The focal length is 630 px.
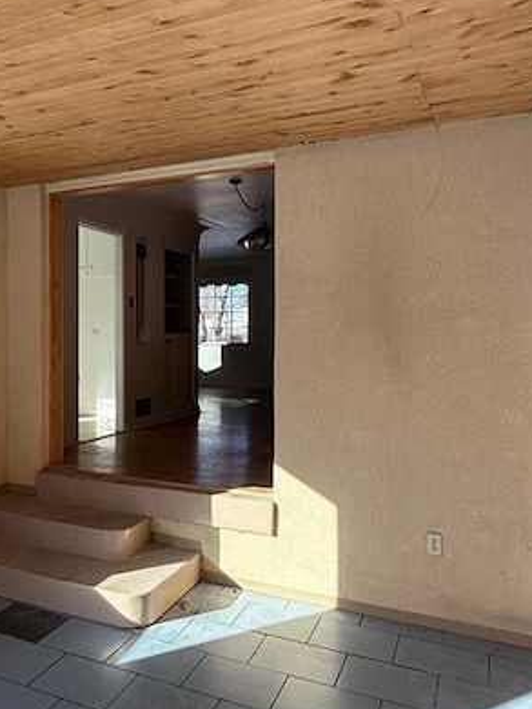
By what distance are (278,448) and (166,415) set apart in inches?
134

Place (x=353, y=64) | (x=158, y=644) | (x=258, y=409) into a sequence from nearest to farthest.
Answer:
(x=353, y=64) < (x=158, y=644) < (x=258, y=409)

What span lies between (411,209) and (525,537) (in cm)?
166

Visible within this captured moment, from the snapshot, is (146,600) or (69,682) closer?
(69,682)

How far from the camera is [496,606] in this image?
3.28m

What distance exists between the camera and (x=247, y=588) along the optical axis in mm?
3704

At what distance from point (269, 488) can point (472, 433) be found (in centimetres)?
124

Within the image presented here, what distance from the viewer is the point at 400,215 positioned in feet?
11.0

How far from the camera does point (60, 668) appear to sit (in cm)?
276

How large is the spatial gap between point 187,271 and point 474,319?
4477 millimetres

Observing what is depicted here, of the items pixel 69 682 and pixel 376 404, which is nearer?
pixel 69 682

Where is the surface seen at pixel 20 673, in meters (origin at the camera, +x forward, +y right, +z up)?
(2.69, -1.10, -1.42)

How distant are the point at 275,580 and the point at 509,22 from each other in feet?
9.48

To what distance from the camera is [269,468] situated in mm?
4536

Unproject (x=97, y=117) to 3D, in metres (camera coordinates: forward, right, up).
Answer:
(2.67, -0.75, 1.05)

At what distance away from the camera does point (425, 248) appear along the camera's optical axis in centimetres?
332

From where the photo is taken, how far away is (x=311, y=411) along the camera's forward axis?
3.52 m

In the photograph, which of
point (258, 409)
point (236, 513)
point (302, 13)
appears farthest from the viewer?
point (258, 409)

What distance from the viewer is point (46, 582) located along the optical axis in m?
3.31

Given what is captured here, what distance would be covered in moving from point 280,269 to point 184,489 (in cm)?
144

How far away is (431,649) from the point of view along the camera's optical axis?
3.18m

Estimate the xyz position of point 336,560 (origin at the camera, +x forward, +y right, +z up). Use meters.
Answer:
(3.52, 0.35, -1.11)

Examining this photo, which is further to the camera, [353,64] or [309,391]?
[309,391]
